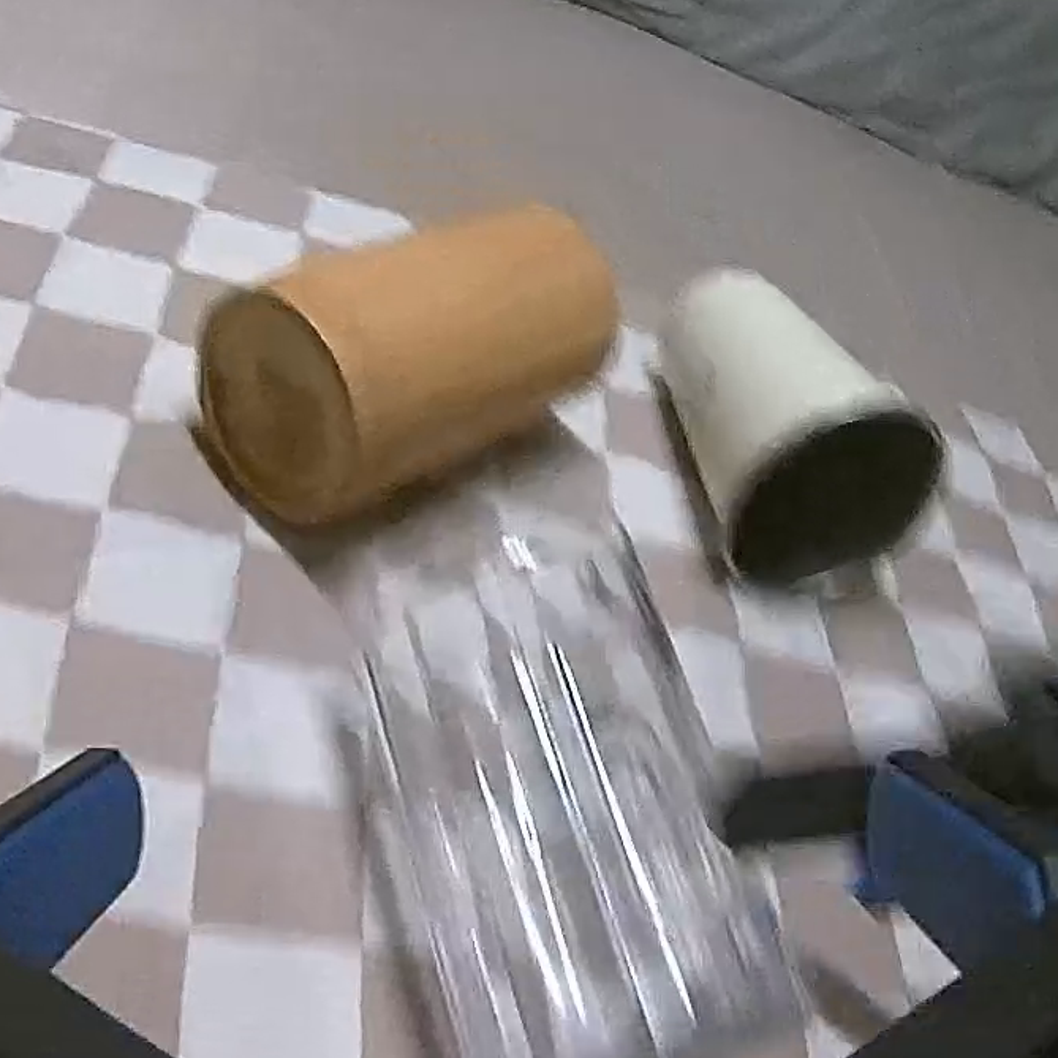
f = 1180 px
If the white cup at x=813, y=457 were exchanged with the wooden cup at x=348, y=380, would the white cup at x=813, y=457 have to travel leftward in the camera's view?
=> yes
If the wooden cup at x=348, y=380 stays put and the white cup at x=813, y=457 is nudged sideways toward it, is the white cup at x=813, y=457 nudged right or left?
=> left
